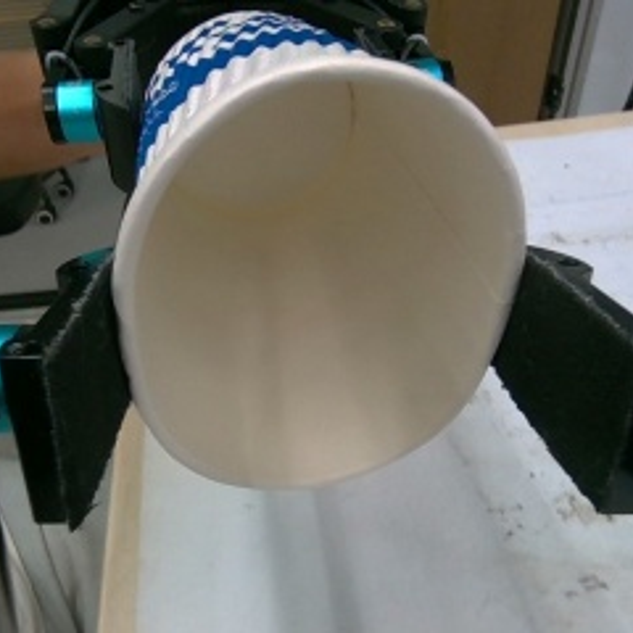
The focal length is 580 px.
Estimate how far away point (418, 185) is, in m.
0.116
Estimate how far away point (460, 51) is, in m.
1.792
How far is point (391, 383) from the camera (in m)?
0.125
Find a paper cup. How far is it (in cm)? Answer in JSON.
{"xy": [320, 243], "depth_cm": 15.6}
